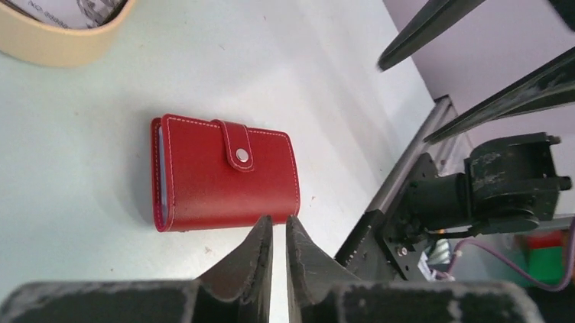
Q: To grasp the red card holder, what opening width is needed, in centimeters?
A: 7.2
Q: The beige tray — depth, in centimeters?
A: 16.0
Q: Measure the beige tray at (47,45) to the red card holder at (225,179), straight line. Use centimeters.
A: 11.5
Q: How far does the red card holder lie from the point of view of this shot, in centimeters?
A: 21.3
